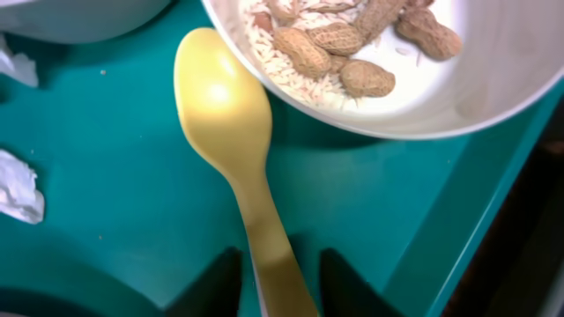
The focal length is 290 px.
Along where the gripper points, the separation between its tips and the pale yellow plastic spoon is 3.3 centimetres.
Relative to the end effector, the pale yellow plastic spoon falls on the left.
The estimated depth of the teal serving tray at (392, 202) from the camera is 12.3 centimetres.
The end effector points straight at the teal serving tray after shifting 4.9 centimetres to the right and 0.2 centimetres up.
In the gripper's camera frame, the direction toward the pale yellow plastic spoon is up.
